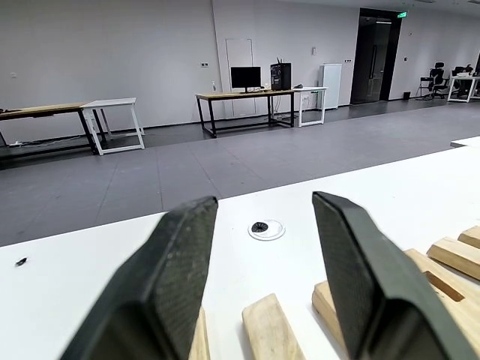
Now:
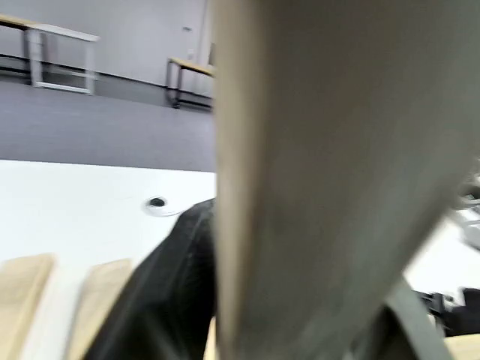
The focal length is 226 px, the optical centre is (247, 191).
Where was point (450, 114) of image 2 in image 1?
out of view
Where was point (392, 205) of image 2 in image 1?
out of view
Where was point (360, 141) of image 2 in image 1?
out of view
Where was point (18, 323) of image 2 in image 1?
out of view
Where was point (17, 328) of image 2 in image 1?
out of view
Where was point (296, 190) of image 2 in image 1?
out of view
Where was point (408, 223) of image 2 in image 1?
out of view
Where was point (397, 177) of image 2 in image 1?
out of view
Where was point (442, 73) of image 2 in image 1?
out of view
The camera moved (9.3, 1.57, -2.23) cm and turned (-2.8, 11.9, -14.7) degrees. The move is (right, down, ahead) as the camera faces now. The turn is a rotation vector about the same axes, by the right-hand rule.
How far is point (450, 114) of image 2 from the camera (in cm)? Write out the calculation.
In image 1: out of view, so can't triangulate
Depth by eye ~ 4.4 cm
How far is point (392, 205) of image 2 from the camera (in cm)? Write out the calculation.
In image 1: out of view, so can't triangulate
Depth by eye ~ 5.0 cm
